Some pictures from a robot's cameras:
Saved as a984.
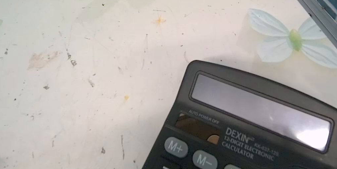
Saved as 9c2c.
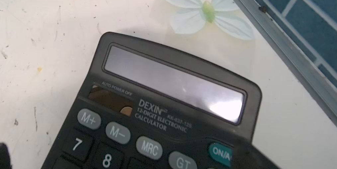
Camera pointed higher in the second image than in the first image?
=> No
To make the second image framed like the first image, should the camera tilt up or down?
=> Up
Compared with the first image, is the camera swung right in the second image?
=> Yes
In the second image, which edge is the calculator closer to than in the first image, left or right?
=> Left
